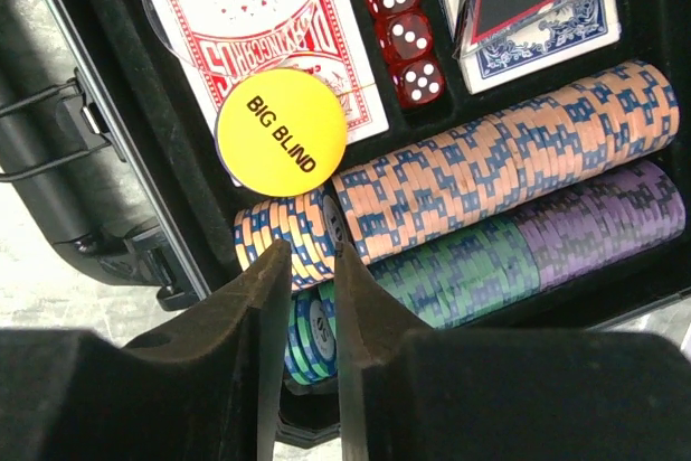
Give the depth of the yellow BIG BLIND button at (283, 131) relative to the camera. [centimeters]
The depth is 17.9cm.
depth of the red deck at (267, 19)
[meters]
0.170m from the camera.
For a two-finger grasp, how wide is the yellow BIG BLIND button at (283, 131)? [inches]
Just about 1.9in.
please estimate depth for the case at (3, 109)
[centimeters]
17.1cm from the camera.
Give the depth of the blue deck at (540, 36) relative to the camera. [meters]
Roughly 0.191m from the viewpoint.
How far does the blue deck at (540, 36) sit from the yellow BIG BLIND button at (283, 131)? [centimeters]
Roughly 10.8cm.
